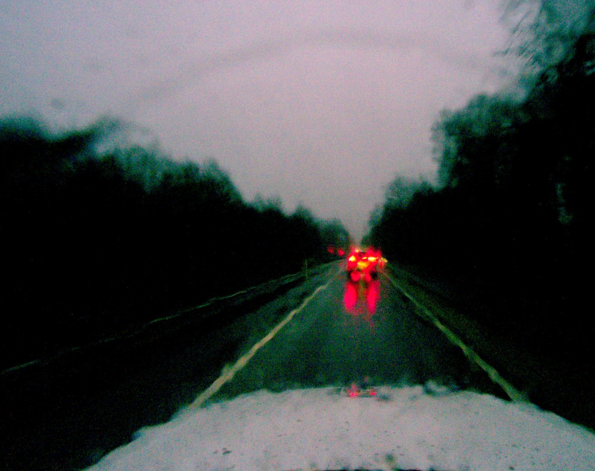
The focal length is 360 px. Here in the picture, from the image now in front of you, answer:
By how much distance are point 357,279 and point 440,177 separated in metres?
18.2

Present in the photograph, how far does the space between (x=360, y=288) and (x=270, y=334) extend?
13419 mm

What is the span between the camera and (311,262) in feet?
128

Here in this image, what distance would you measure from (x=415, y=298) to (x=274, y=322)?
5.40 m

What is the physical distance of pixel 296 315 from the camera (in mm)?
9104

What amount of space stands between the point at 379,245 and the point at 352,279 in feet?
7.80

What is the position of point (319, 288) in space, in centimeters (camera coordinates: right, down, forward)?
(92, 217, 1494)

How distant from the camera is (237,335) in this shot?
22.1 feet

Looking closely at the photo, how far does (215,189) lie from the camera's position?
141 ft

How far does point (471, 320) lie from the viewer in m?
7.49

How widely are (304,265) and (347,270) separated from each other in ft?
62.6

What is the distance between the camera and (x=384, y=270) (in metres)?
19.4

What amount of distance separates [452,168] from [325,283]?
10583 millimetres

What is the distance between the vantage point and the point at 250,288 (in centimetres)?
1698

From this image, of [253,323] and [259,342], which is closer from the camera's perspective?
[259,342]

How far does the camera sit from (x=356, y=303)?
19524 mm

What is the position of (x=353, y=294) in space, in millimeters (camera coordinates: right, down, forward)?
(3042, 3173, 19600)

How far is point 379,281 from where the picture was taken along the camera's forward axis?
19420 mm

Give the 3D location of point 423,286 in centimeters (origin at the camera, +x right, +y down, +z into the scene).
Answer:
(556, 223, 1534)
